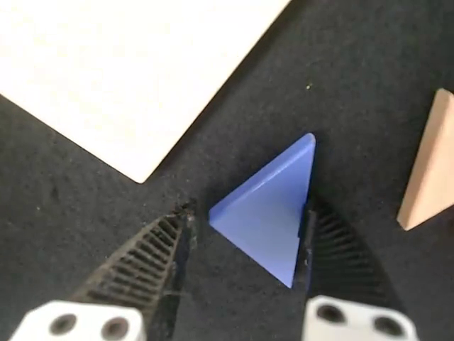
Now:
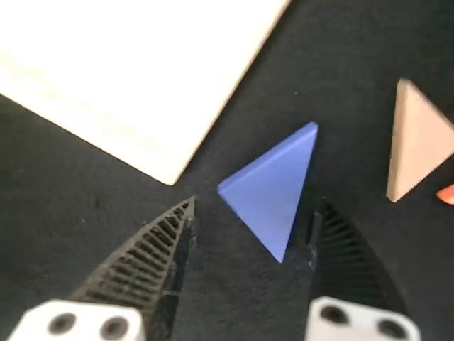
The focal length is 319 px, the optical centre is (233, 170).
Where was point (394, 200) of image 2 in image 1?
[407, 228]
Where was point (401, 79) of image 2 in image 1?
[440, 91]
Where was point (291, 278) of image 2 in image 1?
[273, 294]
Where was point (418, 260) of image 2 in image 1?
[418, 290]
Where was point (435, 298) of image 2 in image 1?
[428, 328]
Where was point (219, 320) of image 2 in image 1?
[190, 327]
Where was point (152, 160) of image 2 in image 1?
[122, 151]
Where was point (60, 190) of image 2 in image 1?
[11, 174]
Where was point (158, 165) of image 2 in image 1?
[129, 159]
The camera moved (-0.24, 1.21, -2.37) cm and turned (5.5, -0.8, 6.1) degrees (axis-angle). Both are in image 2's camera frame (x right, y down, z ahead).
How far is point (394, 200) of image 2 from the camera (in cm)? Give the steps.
Same point in image 1: (407, 228)
Lens distortion: small
Without the rotation = (407, 228) rotated by (-5.5, 0.8, -6.1) degrees = (423, 241)
Disparity in y = 241 - 200 = 41 px
Pixels from centre = 241 - 170 = 71 px
Depth = (focal length · move down - pixels from centre · move ahead) / disparity = (319 · 1.21 - 71 · (-2.37)) / 41 = (385.99 - (-168.27)) / 41 = 554.26 / 41 = 13.5 cm
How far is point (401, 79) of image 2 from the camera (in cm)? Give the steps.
Same point in image 1: (440, 91)
Lens distortion: small
Without the rotation = (440, 91) rotated by (-5.5, 0.8, -6.1) degrees = (434, 101)
Disparity in x = 434 - 401 = 33 px
Pixels from centre = 434 - 233 = 201 px
Depth = (focal length · move right - pixels from centre · move ahead) / disparity = (319 · (-0.24) - 201 · (-2.37)) / 33 = (-76.56 - (-476.37)) / 33 = 399.81 / 33 = 12.1 cm
